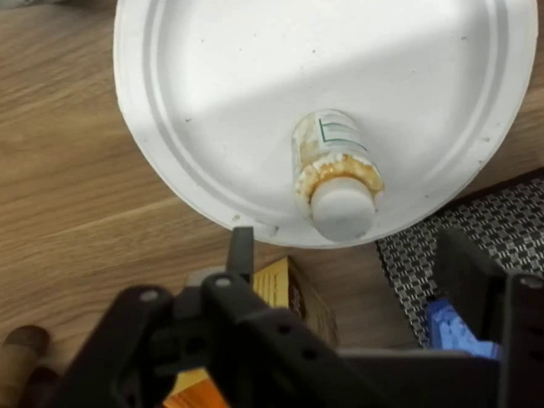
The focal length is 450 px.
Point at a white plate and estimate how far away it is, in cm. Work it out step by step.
Pixel: (254, 42)
Edge pixels: (119, 105), (520, 105)
Size in pixels = 520 - 119 = 401 px
Physical size: about 21.7 cm
Distance = focal length * physical size / size in pixels = 450 * 21.7 / 401 = 24.4 cm
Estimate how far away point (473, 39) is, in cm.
24.0
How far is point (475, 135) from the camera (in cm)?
25.2
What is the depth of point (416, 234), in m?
0.273
